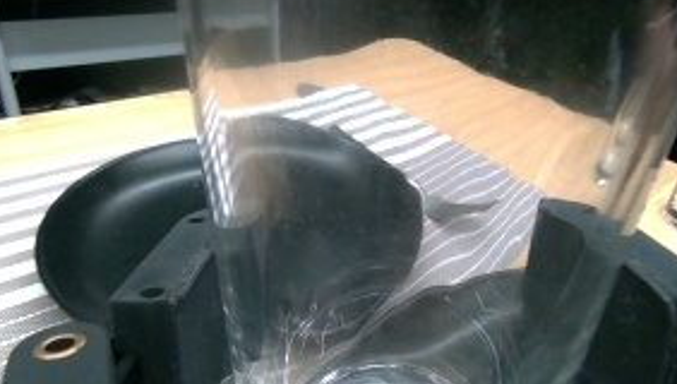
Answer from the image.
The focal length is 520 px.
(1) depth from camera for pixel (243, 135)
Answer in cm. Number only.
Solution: 6.2
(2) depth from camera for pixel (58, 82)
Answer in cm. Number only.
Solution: 195.1
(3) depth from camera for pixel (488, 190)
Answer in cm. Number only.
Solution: 6.0
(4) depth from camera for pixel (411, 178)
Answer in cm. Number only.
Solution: 6.0
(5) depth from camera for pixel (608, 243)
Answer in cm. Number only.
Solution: 6.5
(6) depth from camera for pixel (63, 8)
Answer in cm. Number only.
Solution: 173.0
